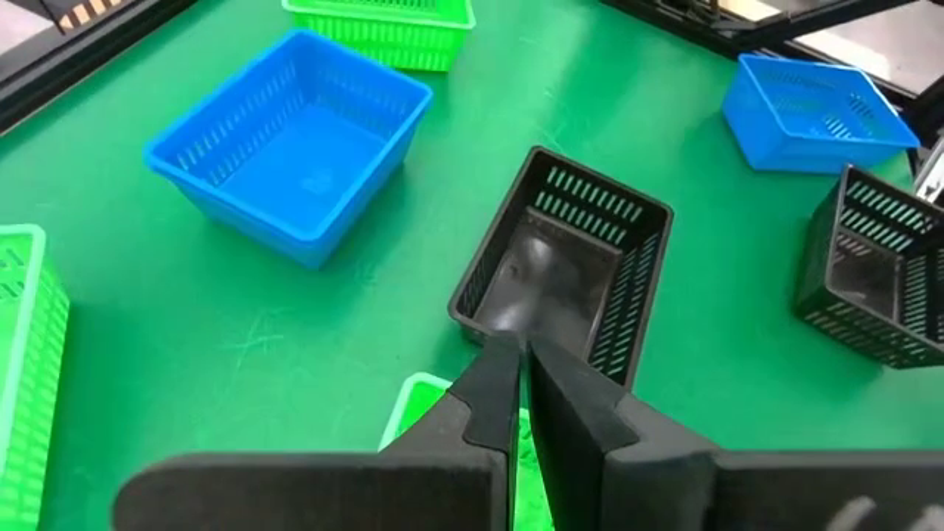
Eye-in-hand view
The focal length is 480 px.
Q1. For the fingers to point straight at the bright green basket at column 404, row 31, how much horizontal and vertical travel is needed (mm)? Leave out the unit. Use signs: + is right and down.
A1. -71, -106

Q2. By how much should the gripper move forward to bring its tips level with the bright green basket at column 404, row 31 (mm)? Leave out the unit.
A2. 342

